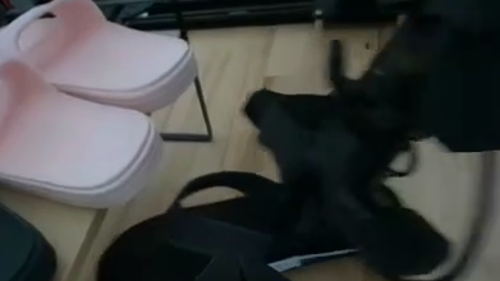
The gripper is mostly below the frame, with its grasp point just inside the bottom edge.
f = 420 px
Query: I'm trying to aim at the pink slide at <119, 65> — tell me the sideways and up/down shift.
Result: Move 7.9 centimetres left and 4.5 centimetres up to align with the pink slide at <119, 65>.
